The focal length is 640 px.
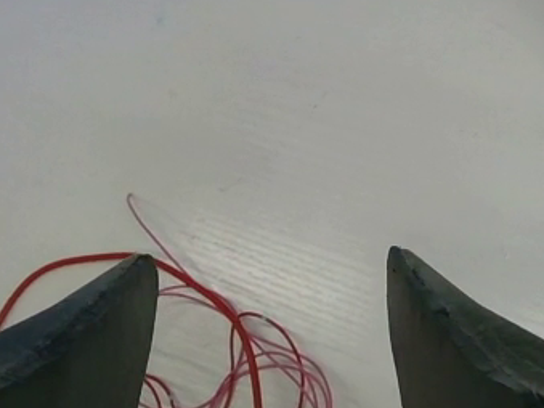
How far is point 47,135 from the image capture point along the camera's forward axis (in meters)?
0.326

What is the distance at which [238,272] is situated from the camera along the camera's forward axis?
285 mm

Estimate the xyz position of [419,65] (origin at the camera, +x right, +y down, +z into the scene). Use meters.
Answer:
(0.069, -0.065, 0.293)

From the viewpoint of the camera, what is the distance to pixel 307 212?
0.285 metres

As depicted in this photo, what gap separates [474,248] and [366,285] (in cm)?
4.8

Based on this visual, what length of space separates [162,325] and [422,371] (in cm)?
19.4

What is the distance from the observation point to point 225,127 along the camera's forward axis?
0.306 metres

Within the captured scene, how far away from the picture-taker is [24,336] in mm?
96

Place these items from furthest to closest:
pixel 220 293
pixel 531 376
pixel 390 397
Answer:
pixel 220 293 → pixel 390 397 → pixel 531 376

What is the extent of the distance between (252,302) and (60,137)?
133 millimetres

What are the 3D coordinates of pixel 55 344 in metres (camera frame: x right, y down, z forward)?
(-0.031, 0.020, 0.092)

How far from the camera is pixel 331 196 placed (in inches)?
11.22

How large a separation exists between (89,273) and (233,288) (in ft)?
0.232

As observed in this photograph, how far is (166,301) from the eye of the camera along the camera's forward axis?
288 mm

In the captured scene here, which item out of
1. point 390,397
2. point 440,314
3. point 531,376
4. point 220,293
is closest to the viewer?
point 531,376

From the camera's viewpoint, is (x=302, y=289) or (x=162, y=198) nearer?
(x=302, y=289)

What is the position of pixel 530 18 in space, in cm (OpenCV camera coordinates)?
(12.0, -8.6, 28.7)

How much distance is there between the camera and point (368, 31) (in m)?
0.303

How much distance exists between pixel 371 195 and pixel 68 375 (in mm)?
205

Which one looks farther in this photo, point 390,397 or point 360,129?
point 360,129

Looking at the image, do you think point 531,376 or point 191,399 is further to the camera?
point 191,399

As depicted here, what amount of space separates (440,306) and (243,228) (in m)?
0.189

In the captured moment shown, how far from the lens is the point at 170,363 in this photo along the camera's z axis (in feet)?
0.919
